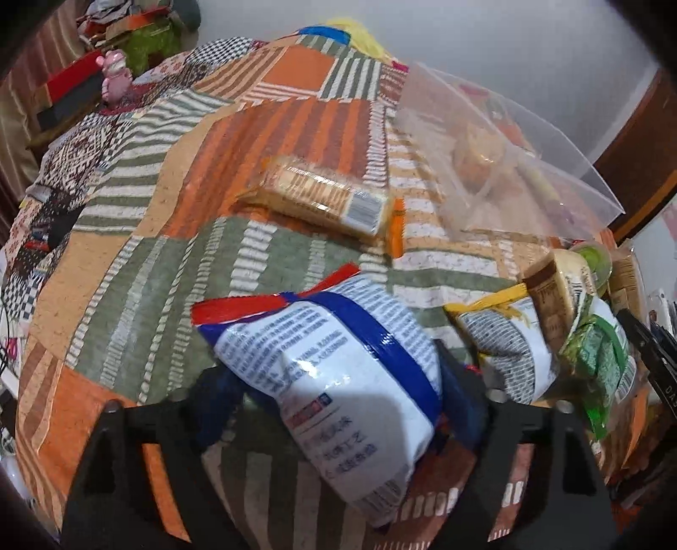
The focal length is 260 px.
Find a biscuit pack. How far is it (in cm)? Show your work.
Location: (321, 198)
Edges: (260, 177), (391, 218)
Apparent size = √((391 - 260)² + (218 - 177)²) = 137 px
Physical size ≈ 8.3 cm
Distance = focal length × physical size / apparent size = 260 × 8.3 / 137 = 15.8 cm
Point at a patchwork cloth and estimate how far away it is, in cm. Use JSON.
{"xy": [126, 253], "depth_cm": 15.8}
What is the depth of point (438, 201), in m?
0.183
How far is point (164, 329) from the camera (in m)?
0.129
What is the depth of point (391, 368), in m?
0.080
